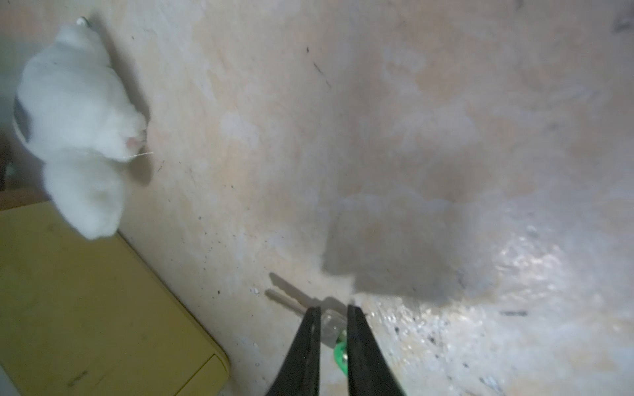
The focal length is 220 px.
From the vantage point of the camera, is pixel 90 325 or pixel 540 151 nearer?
pixel 540 151

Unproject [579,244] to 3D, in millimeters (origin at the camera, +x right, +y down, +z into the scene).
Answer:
(80, 15, 70)

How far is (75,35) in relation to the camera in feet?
0.40

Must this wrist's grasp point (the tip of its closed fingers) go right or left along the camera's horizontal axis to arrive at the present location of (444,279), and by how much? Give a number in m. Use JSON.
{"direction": "right", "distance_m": 0.047}

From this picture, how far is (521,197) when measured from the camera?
0.240 ft

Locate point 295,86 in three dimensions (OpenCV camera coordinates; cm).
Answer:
(-1.3, -4.3, 9.5)

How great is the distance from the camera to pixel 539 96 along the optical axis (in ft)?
0.21

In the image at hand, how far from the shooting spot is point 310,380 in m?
0.07

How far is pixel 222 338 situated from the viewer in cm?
16.7

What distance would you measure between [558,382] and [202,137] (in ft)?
0.62

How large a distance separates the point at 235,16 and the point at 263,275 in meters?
0.12

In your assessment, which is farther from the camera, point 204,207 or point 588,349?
point 204,207

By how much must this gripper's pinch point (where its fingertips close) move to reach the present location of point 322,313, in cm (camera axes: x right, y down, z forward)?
(-0.3, 1.0, 2.5)

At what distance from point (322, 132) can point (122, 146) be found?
0.12m

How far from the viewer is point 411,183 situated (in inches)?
3.39

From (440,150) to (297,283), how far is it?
94 millimetres

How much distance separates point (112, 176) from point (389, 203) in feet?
0.50

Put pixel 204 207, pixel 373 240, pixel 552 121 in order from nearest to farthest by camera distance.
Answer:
pixel 552 121 → pixel 373 240 → pixel 204 207

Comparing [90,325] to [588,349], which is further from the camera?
[90,325]

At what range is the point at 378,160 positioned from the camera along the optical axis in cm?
8.9

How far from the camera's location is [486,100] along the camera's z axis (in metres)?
0.07

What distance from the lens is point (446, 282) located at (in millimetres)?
90

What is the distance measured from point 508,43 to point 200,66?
0.13 metres

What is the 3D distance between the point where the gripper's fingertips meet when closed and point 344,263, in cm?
2.4

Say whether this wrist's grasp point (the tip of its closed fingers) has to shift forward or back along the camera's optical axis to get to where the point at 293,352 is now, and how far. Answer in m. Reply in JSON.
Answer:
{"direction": "back", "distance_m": 0.027}

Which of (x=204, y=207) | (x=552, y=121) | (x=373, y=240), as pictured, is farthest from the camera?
(x=204, y=207)

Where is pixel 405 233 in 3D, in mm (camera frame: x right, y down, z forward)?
(32, 15, 92)
